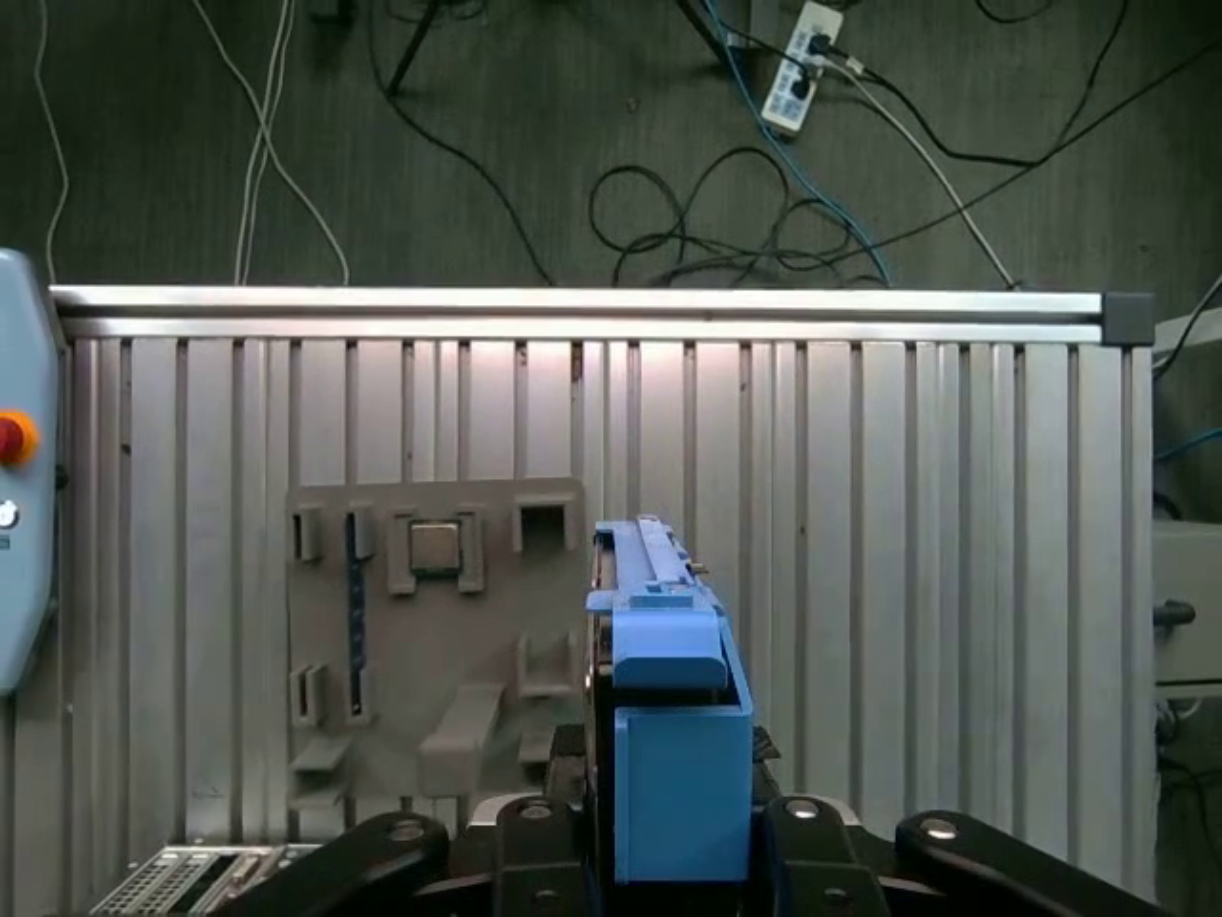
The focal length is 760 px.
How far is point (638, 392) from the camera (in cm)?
54.1
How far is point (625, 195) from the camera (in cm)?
138.7
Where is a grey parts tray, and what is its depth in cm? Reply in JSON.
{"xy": [440, 593], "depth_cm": 52.5}
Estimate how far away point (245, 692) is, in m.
0.531
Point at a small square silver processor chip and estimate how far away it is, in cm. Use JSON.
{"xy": [434, 539], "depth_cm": 51.4}
